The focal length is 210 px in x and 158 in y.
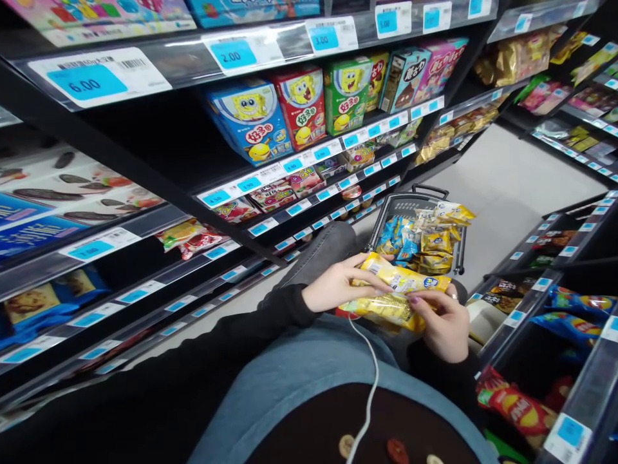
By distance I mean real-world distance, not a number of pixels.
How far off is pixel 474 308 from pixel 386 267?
99.8 cm

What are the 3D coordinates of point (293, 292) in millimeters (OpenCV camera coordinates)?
(-16, 98, 267)

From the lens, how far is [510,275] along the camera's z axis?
907 mm

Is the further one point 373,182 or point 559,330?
point 373,182

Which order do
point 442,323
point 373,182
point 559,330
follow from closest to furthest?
point 442,323 < point 559,330 < point 373,182

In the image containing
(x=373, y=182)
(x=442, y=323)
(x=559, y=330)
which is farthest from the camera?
(x=373, y=182)

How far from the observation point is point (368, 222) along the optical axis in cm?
116.6

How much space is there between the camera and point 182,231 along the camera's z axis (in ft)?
1.862

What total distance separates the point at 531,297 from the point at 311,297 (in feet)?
2.976

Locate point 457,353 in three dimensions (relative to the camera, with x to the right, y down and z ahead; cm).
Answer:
(16.7, 18.4, 20.4)

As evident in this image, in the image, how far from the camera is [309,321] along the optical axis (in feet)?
0.836

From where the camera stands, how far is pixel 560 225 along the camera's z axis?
3.170ft

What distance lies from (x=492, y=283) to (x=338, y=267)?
115.6 centimetres

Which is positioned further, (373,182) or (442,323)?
(373,182)

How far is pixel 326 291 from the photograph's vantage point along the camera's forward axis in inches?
9.94

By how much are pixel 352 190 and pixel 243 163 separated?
489mm

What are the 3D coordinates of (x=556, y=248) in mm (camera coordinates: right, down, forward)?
(1331, 119, 841)

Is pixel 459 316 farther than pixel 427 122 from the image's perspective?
No

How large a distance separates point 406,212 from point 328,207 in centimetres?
40.6

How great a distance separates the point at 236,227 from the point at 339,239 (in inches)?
10.46

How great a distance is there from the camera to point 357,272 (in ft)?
0.836

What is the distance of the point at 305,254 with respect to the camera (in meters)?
0.572

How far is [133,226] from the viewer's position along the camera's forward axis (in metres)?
0.415
